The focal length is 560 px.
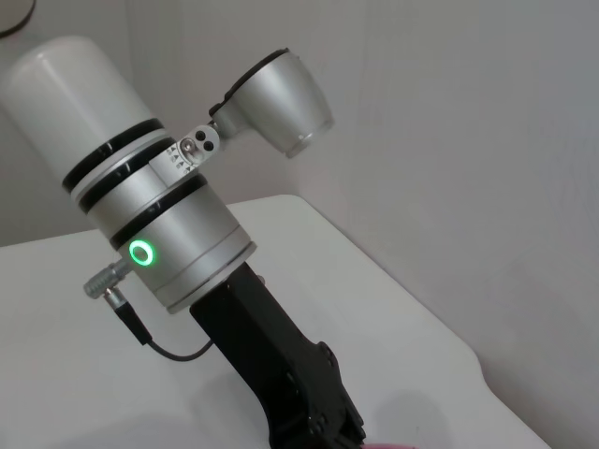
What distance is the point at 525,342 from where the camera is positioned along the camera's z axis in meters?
0.516

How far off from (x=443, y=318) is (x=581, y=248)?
0.194 meters

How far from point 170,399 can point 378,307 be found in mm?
242

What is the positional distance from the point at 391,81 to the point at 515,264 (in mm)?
219

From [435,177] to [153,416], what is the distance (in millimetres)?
340

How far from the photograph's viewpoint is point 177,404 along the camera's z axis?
0.478 m

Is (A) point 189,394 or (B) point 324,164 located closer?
(A) point 189,394

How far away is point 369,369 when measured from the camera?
0.527 m

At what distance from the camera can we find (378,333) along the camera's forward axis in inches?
22.75

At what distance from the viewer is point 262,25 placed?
763 mm

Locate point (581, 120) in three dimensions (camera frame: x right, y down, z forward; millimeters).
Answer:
(203, -78, 421)

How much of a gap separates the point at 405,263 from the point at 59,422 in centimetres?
37.8

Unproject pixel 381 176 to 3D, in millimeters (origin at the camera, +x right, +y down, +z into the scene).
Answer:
(85, -56, 639)

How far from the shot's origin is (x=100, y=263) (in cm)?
65.5

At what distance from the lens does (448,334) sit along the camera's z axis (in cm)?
58.6

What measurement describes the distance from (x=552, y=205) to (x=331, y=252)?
29.9 centimetres

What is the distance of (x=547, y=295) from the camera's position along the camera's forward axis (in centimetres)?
48.1

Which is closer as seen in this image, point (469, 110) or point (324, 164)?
point (469, 110)

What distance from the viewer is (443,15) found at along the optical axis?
0.497m

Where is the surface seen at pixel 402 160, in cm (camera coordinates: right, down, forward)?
(10.3, -7.0, 60.2)
